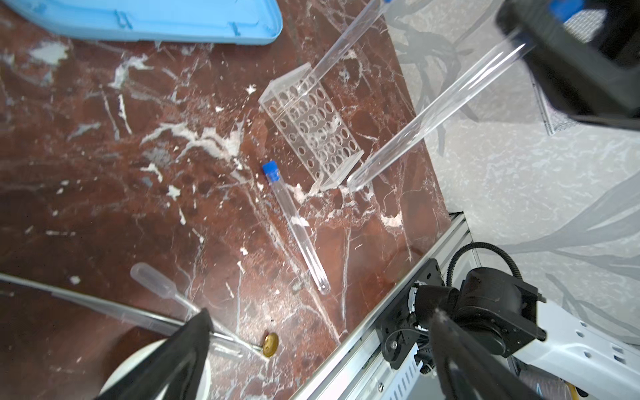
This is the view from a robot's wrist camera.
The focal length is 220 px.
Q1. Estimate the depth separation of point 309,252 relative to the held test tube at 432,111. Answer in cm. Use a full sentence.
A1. How much farther point 309,252 is than the held test tube at 432,111 from the camera: 11.7 cm.

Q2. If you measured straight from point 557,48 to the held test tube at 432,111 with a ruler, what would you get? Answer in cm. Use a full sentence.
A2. Point 557,48 and the held test tube at 432,111 sit about 6.3 cm from each other.

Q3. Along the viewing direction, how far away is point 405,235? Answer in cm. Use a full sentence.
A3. The z-distance from the camera to point 405,235 is 40.6 cm.

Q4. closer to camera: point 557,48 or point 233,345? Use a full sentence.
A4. Between point 557,48 and point 233,345, the one more in the foreground is point 557,48.

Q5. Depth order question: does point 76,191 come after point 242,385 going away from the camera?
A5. no

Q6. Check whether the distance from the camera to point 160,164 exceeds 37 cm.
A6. no

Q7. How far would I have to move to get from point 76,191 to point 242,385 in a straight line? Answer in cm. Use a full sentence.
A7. Measured in 3D, the distance from point 76,191 to point 242,385 is 19.9 cm.

